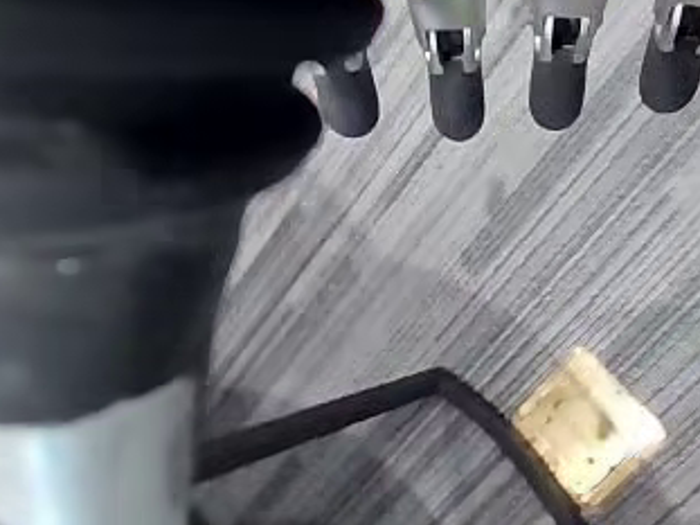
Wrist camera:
The physical width of the small brass plate comes out to 4.2 inches.
Along the camera's viewing axis, the small brass plate is 22.8 inches out.
